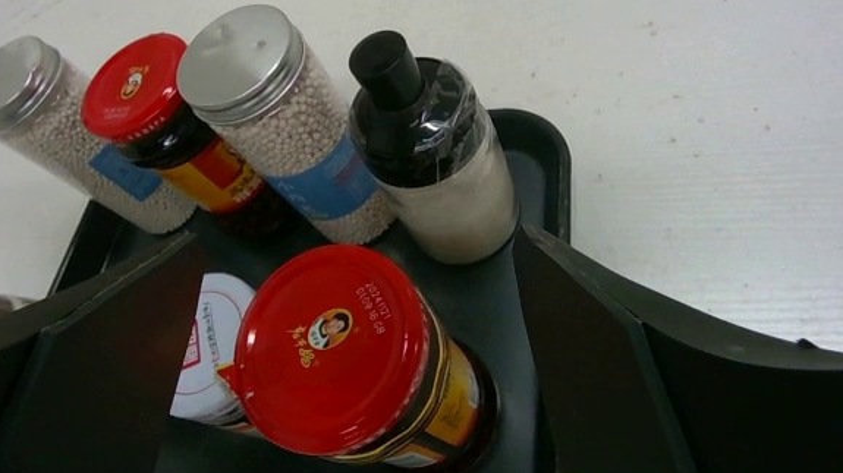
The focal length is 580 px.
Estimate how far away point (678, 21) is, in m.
0.35
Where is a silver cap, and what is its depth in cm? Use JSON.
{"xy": [10, 85], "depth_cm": 30.4}
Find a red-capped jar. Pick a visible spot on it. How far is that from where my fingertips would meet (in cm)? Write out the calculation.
Where the fingertips would meet: pixel (357, 242), depth ~ 14.9 cm
Red-capped jar: pixel (134, 110), depth ~ 27.8 cm
Ahead = object depth - fingertip depth = 27.8 - 14.9 = 12.9 cm
Right of the fingertips ~ -11.2 cm
Down from the fingertips ~ -4.7 cm
Straight-line distance = sqrt(ahead**2 + right**2 + down**2) = sqrt(12.9**2 + (-11.2)**2 + (-4.7)**2) = 17.7 cm
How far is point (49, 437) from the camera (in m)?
0.08
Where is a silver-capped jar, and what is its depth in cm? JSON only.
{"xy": [251, 78], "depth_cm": 23.8}
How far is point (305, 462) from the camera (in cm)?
29.7
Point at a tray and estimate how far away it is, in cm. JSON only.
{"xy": [208, 469], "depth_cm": 31.4}
